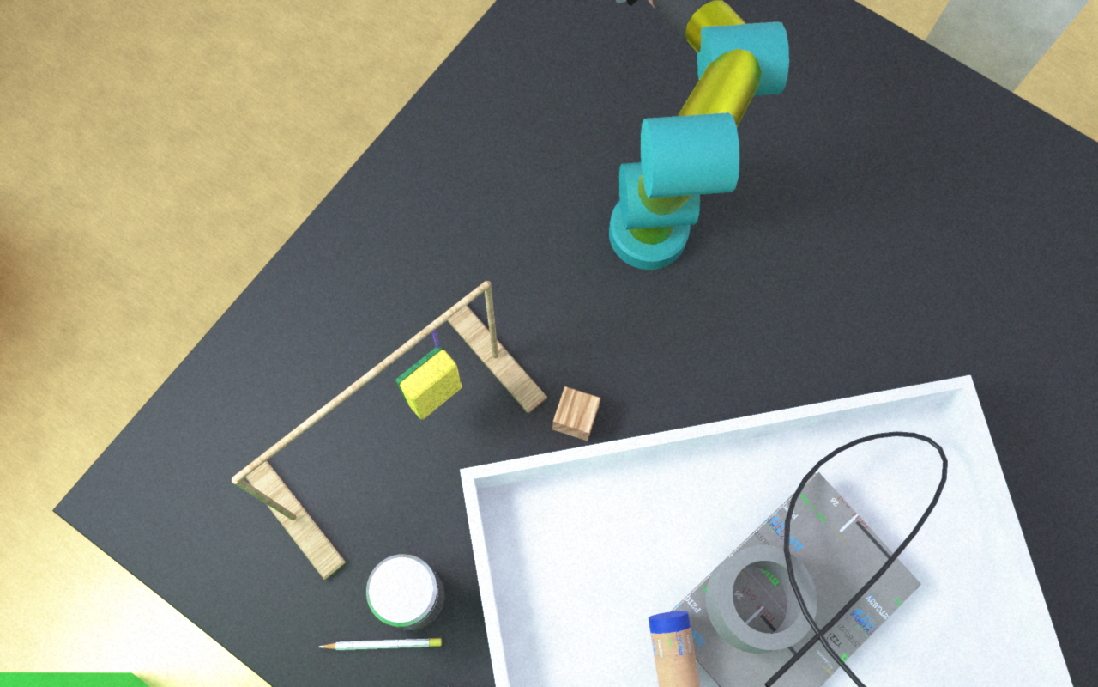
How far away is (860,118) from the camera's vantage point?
136.8cm

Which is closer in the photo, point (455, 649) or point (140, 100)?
point (455, 649)

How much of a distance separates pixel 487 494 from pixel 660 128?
0.482 metres

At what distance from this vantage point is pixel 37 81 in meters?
2.151

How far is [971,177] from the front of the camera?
134.4cm

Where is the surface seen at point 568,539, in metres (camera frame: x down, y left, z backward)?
(0.229, -0.023, -1.187)

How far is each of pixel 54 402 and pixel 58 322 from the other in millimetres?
162

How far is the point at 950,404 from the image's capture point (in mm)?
1216

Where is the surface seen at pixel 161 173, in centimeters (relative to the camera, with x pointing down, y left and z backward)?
(-35.0, 79.6, -209.0)

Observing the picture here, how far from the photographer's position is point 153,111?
213.4 centimetres

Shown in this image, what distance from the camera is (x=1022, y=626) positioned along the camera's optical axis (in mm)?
1137

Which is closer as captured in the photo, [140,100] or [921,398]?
[921,398]

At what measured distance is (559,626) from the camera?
1157 millimetres

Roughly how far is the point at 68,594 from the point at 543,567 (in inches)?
43.18

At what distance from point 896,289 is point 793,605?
0.436m

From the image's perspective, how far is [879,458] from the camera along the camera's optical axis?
1223 millimetres

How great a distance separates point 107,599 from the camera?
6.001ft

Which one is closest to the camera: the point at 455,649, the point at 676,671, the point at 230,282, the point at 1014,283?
the point at 676,671

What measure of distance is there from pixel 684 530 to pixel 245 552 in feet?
1.679

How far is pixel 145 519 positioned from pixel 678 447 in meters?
0.629

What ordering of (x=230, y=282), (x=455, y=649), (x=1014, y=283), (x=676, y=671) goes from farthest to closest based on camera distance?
(x=230, y=282), (x=1014, y=283), (x=455, y=649), (x=676, y=671)

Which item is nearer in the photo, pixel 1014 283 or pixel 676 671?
pixel 676 671

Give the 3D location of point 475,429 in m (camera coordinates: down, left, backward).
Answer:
(0.104, 0.089, -1.228)
